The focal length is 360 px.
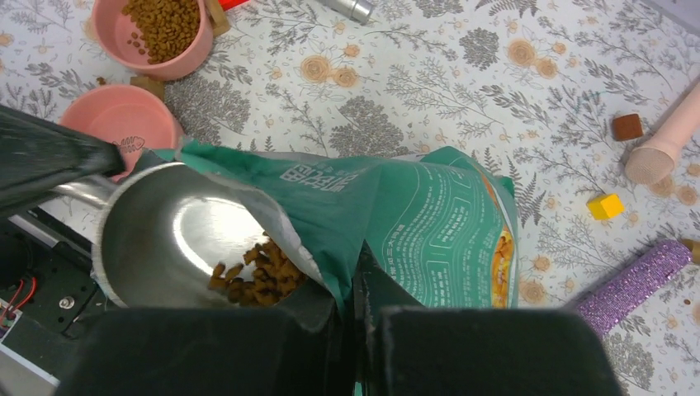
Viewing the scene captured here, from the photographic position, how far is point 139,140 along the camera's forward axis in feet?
1.366

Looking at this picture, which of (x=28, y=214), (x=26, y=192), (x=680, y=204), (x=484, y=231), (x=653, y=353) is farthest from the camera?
(x=680, y=204)

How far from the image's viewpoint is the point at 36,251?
0.409m

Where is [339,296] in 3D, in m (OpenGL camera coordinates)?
(-0.003, -0.023, -0.086)

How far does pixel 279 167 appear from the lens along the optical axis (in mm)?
152

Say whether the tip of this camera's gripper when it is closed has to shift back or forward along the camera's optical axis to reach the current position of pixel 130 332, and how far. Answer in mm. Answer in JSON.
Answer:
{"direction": "back", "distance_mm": 117}

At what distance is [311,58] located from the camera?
0.474 metres

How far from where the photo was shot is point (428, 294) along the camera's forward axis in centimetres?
17.5

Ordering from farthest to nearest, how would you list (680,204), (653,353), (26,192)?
(680,204), (653,353), (26,192)

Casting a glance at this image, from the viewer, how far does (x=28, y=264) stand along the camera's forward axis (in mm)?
400

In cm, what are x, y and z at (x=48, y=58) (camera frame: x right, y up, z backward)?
(-38.7, 18.2, -44.8)

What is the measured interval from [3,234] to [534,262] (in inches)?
24.77

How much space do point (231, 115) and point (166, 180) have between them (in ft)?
1.049

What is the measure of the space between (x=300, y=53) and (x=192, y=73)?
0.142 m

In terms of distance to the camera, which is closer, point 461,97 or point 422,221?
point 422,221

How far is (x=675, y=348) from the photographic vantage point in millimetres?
459

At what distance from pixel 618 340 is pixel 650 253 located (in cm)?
11.8

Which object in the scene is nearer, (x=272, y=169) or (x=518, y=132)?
(x=272, y=169)

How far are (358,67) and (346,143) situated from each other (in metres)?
0.107

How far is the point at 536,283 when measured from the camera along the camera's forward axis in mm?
456

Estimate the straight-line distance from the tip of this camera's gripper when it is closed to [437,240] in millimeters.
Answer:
56

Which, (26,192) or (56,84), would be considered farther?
(56,84)

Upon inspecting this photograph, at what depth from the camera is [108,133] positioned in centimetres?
41.5

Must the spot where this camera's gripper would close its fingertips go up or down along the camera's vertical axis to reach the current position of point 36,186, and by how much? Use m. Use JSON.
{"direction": "up", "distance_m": 0.024}

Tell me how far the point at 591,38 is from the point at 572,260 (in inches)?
12.67

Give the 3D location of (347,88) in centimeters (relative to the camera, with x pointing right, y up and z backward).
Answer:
(-0.7, 15.0, -47.2)

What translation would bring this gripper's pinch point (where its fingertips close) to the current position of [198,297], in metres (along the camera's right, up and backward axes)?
(-0.074, -0.028, -0.021)
